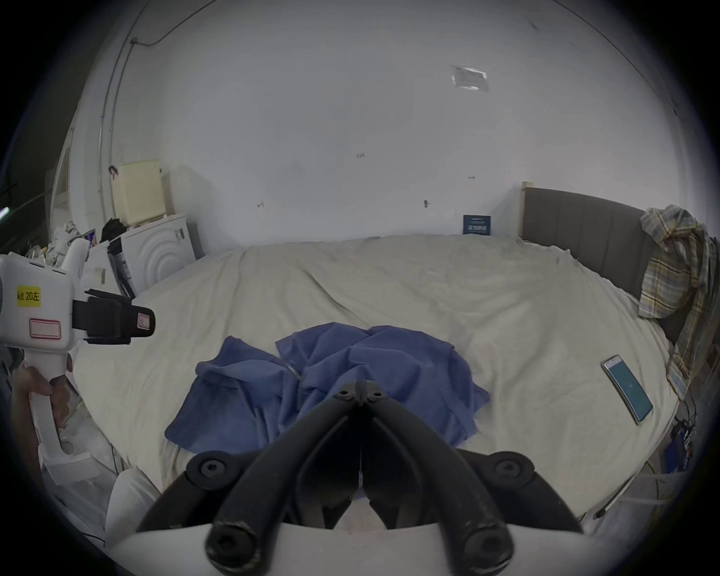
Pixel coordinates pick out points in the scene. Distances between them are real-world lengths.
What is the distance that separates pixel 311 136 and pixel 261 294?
94.6cm

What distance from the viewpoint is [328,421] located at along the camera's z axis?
0.071 m

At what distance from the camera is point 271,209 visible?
3.865 feet

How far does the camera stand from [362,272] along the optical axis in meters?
0.659

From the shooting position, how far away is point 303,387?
0.245m

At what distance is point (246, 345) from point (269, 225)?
1.061m

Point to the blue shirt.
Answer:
(330, 386)

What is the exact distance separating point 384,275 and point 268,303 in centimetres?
33.4

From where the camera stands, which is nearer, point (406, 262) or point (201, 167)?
point (406, 262)

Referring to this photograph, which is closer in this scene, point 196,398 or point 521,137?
point 196,398

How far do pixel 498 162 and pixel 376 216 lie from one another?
2.618ft

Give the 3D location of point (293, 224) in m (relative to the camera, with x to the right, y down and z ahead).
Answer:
(-0.399, -0.385, 1.204)

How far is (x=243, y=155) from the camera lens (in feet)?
3.399

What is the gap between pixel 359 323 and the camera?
427 mm

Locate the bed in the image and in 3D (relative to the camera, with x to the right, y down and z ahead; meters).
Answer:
(389, 281), at (0.081, -0.019, 0.586)

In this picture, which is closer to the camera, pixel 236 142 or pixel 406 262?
pixel 406 262

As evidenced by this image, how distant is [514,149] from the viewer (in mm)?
842

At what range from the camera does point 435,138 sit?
910 millimetres

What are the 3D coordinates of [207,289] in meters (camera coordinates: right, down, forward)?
(-0.553, 0.004, 0.648)
